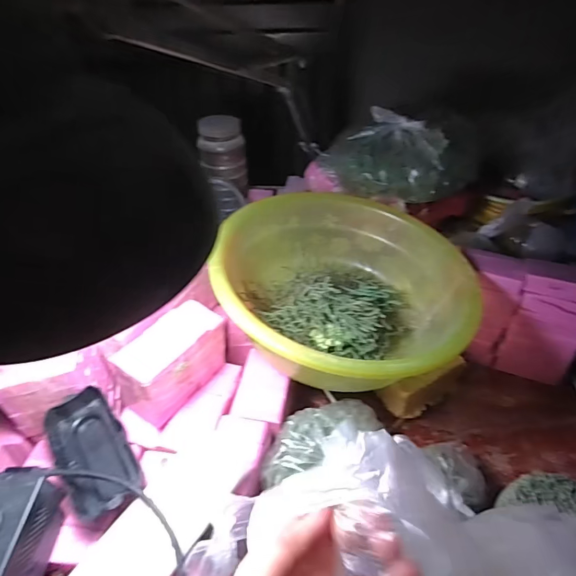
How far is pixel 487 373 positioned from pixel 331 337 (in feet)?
0.670

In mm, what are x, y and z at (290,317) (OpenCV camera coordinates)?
(3, 30, 423)

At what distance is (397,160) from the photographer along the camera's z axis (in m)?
0.532

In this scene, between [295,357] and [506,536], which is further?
[295,357]

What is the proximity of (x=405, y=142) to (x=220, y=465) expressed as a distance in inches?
17.24

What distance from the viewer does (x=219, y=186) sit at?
707 millimetres

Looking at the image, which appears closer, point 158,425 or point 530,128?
point 158,425

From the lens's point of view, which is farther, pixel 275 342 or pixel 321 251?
pixel 321 251

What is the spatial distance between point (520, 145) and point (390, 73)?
45.5 centimetres

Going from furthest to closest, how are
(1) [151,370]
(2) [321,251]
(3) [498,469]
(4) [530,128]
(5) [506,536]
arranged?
(4) [530,128], (2) [321,251], (3) [498,469], (1) [151,370], (5) [506,536]

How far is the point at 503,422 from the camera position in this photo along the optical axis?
1.475ft

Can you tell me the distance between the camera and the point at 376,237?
517 mm

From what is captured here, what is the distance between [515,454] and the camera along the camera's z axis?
0.424 m

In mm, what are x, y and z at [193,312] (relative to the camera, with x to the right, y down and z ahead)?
(-87, 23, 381)

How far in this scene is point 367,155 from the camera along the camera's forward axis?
1.790 feet

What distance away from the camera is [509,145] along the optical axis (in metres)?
0.716

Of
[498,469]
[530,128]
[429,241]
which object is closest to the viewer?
[498,469]

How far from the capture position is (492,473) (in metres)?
0.403

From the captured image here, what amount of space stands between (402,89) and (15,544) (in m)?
1.078

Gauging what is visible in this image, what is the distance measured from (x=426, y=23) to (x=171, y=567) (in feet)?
3.530

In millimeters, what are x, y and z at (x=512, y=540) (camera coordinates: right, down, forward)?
(110, 124, 201)

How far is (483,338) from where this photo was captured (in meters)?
0.497

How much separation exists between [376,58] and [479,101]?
318mm
